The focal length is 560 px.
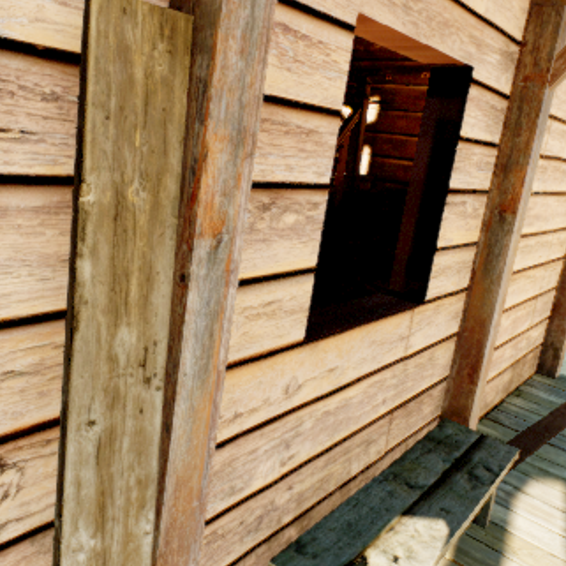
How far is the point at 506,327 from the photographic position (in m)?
4.39

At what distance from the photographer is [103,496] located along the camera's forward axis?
1.21 m

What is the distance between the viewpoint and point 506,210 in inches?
128

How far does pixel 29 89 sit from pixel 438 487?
2.32 metres

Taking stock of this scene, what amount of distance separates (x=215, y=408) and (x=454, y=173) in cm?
187

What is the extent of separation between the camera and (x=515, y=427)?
4.37 metres

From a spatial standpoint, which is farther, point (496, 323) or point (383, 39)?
point (496, 323)

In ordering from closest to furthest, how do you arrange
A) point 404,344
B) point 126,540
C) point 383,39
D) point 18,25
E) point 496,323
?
1. point 18,25
2. point 126,540
3. point 383,39
4. point 404,344
5. point 496,323

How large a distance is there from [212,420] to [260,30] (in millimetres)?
965

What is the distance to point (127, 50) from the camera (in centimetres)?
109

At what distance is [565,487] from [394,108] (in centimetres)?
392

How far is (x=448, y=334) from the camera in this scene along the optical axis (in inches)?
133

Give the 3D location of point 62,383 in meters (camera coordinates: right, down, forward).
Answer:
(-0.47, 0.21, 1.15)

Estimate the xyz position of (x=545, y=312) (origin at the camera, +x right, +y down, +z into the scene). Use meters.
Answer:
(2.26, 0.24, 5.35)

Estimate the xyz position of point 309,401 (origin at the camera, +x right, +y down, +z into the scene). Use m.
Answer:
(0.09, 0.45, 2.25)

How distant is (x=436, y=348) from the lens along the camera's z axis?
3276 mm

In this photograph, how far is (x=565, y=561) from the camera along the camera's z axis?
3010 millimetres

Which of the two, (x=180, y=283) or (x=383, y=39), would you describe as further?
(x=383, y=39)

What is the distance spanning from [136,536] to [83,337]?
0.49 m

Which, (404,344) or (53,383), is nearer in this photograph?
(53,383)

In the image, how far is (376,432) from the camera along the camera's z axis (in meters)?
2.89

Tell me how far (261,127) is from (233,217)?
39 cm

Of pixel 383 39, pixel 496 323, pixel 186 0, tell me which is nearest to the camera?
pixel 186 0
